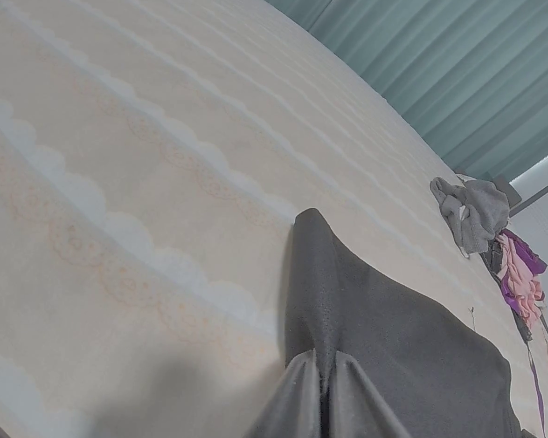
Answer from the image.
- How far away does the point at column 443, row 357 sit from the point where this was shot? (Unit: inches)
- 6 in.
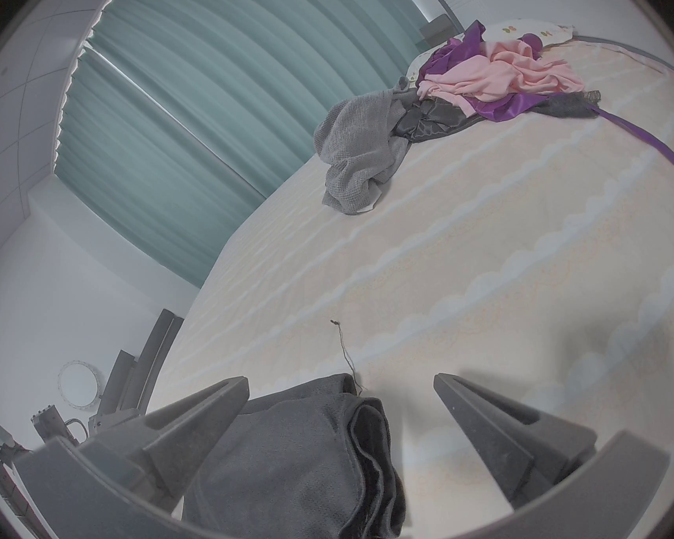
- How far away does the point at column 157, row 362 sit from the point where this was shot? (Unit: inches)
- 61 in.
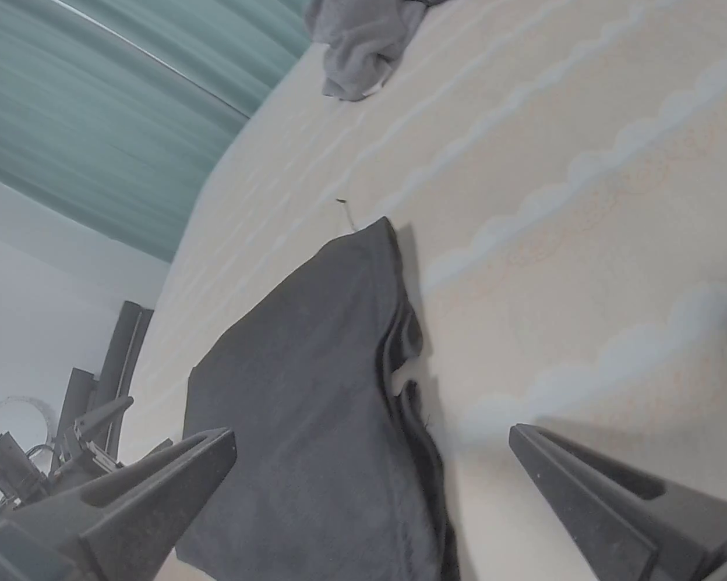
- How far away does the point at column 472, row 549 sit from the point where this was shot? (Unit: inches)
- 4 in.
